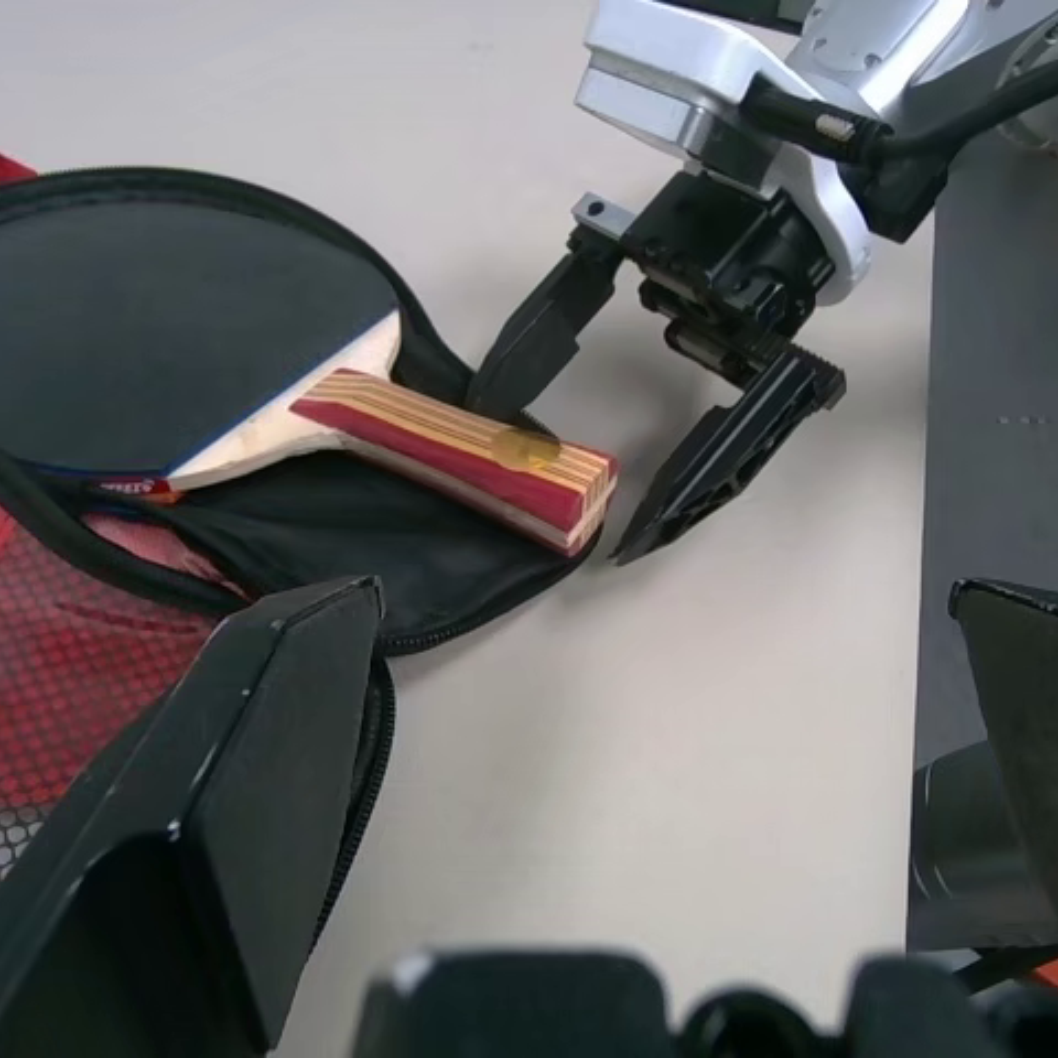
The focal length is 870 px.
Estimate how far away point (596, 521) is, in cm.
26.4
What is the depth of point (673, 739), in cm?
23.6
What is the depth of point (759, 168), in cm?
22.7
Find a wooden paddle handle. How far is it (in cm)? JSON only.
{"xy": [547, 486], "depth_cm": 24.4}
